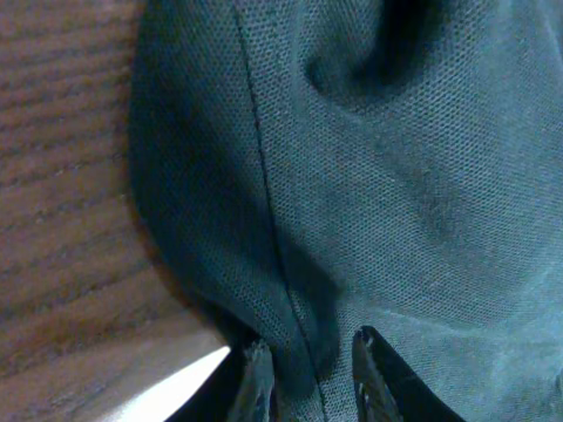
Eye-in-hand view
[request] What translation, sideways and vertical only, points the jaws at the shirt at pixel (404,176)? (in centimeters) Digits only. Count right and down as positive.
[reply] [2.4, -3.8]
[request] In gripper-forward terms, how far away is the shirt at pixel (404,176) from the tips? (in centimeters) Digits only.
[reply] 1.9
